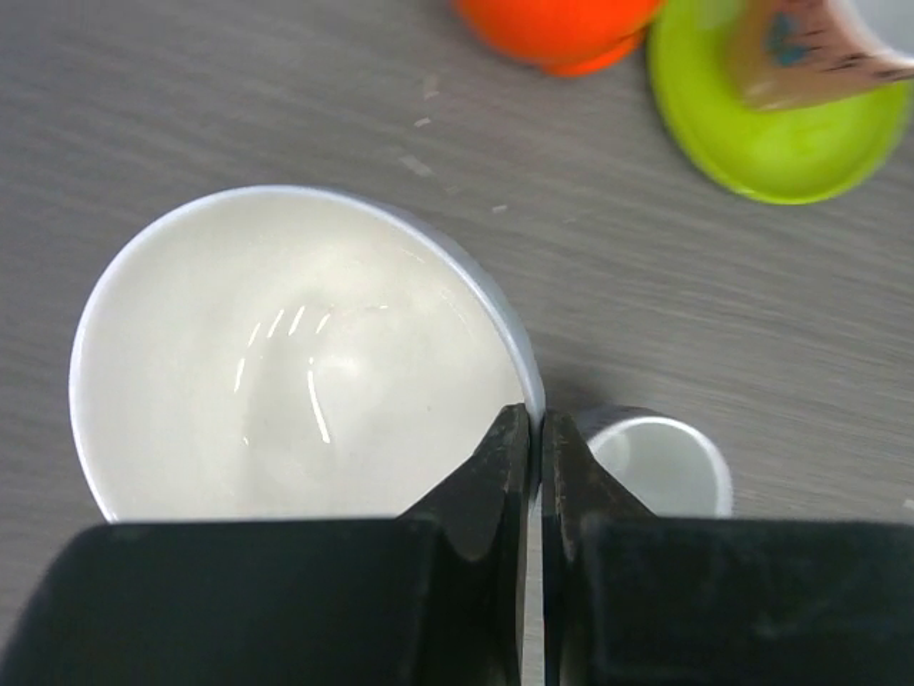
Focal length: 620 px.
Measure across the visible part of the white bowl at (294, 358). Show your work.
Actual size ≈ 11.1 cm
Edge pixels: (72, 356), (530, 347)
Size in the image = sqrt((530 - 72)^2 + (356 - 347)^2) = 458 px
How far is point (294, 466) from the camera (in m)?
0.187
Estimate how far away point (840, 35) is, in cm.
23.4
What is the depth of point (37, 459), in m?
0.274
